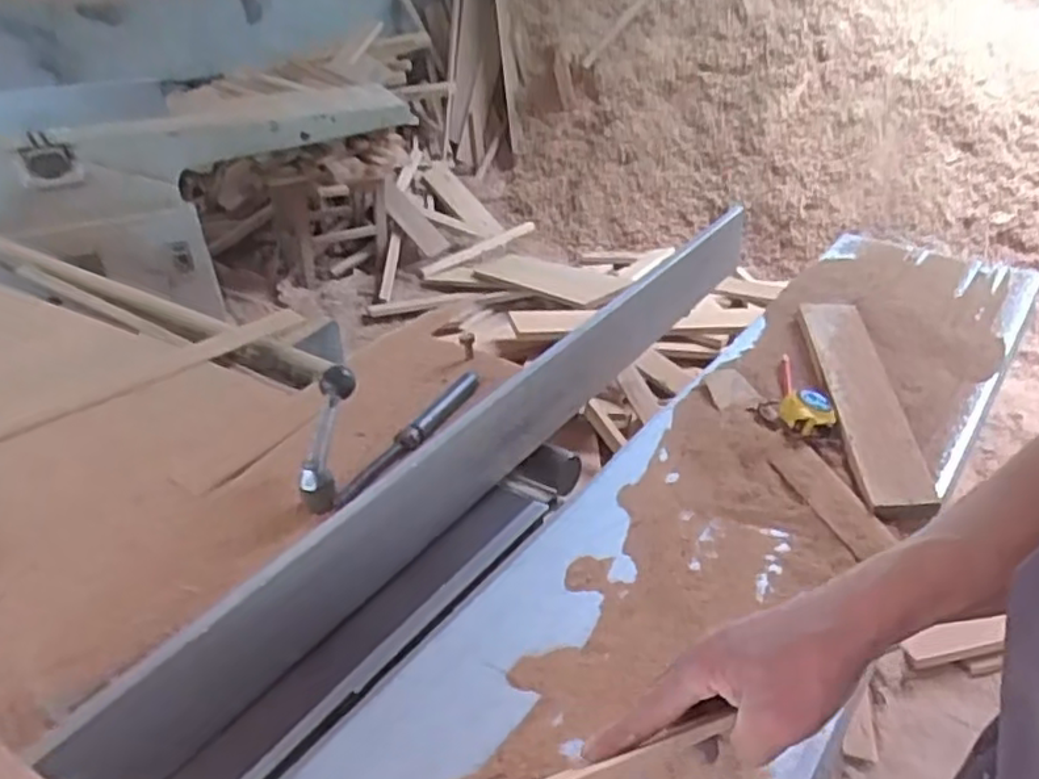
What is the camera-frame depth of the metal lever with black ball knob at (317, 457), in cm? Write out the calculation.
Edge pixels: (338, 363), (314, 514)
Real span across the view ≈ 13.3 cm
Apparent span = √((338 - 314)² + (514 - 363)²) = 153 px
Focal length ≈ 810 px
Distance from the camera = focal length × real span / apparent span = 810 × 13.3 / 153 = 70.4 cm
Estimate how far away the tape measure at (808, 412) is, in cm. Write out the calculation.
Edge pixels: (778, 413), (835, 413)
Real span across the view ≈ 6.2 cm
Apparent span = 835 - 778 = 57 px
Distance from the camera = focal length × real span / apparent span = 810 × 6.2 / 57 = 88.1 cm
